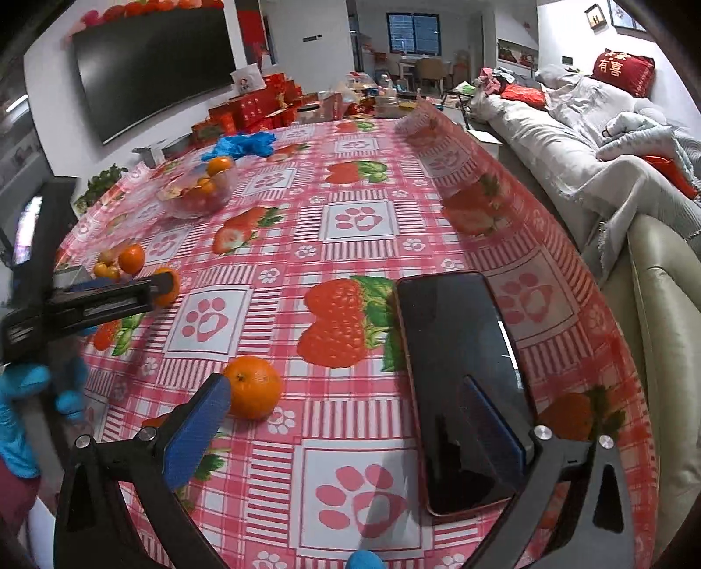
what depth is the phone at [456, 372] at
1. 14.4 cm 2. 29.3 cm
1
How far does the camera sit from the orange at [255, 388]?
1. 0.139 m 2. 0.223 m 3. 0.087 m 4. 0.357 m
1
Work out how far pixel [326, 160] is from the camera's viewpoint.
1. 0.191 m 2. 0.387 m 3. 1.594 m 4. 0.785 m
2
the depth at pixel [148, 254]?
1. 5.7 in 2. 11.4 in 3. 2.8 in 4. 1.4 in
2
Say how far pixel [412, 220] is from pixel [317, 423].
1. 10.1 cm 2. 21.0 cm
2
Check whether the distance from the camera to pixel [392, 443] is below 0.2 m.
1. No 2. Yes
2
